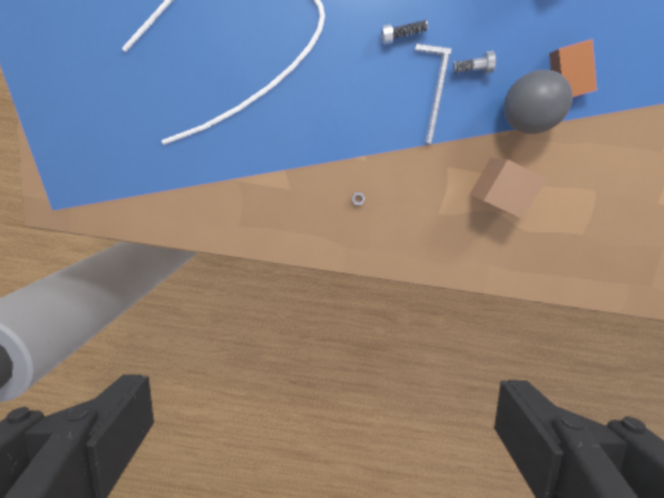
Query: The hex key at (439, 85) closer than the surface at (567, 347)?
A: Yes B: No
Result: A
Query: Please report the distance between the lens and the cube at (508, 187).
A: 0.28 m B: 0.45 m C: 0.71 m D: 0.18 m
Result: A
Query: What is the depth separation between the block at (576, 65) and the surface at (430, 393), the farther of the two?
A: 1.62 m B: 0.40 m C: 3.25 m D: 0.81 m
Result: D
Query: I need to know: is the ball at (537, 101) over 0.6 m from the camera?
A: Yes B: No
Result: B
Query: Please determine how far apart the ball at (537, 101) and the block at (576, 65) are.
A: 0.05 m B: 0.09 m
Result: A
